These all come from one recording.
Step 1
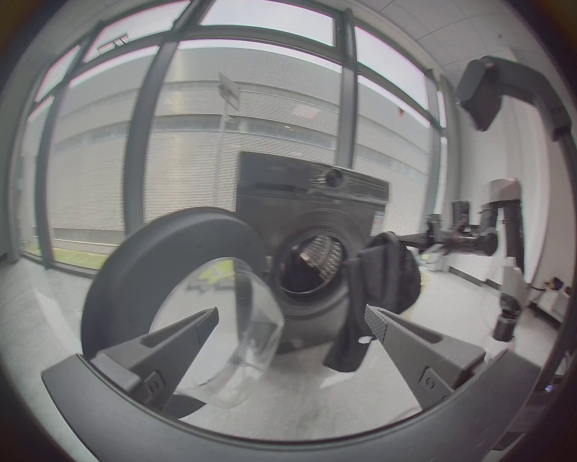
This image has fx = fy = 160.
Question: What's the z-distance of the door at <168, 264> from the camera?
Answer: 0.159 meters

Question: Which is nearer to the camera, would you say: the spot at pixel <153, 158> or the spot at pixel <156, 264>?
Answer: The spot at pixel <156, 264>

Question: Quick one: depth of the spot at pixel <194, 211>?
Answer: 0.203 meters

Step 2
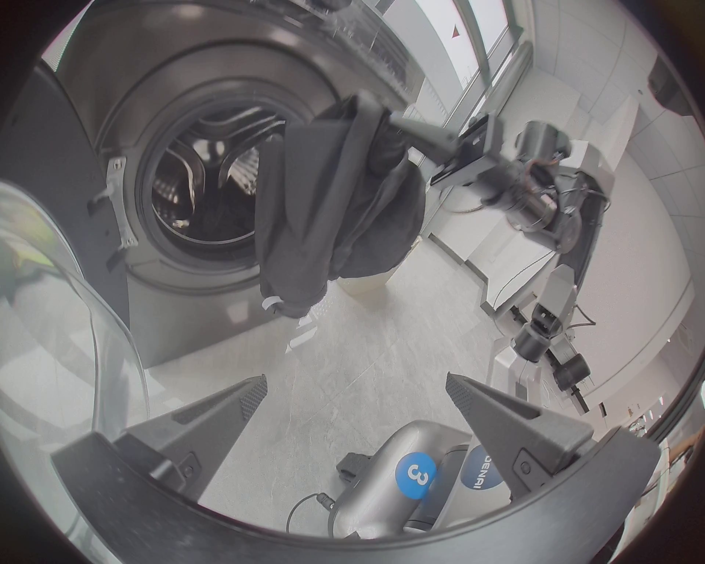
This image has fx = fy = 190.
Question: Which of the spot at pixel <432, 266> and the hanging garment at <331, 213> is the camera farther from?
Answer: The spot at pixel <432, 266>

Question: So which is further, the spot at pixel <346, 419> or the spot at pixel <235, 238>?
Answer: The spot at pixel <346, 419>

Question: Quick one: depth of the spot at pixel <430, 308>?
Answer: 1.212 meters

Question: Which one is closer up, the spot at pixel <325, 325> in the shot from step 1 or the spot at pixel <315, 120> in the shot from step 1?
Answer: The spot at pixel <325, 325> in the shot from step 1

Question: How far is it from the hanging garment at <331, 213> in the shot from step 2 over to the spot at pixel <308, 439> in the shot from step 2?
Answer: 0.583 meters

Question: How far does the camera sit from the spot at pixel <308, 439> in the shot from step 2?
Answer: 0.436 meters

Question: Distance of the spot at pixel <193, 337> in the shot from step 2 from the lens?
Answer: 0.399 meters

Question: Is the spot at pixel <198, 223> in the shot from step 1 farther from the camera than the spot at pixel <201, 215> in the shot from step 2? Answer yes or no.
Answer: No

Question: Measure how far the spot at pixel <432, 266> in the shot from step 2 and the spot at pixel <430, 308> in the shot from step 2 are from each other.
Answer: 0.722 meters

